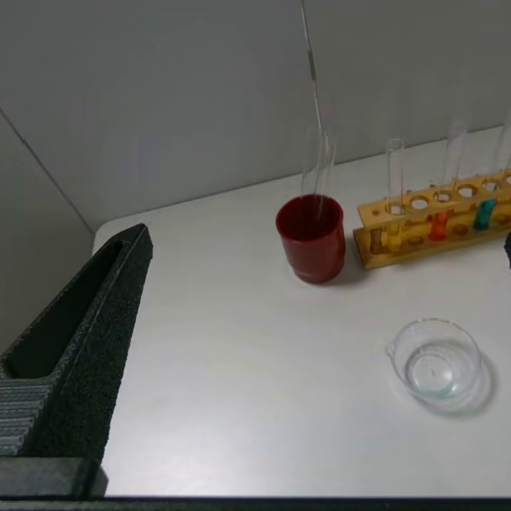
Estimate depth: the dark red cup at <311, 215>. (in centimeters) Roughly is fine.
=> 59
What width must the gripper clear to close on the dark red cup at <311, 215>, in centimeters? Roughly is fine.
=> 7
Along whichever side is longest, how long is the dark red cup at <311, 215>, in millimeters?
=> 110
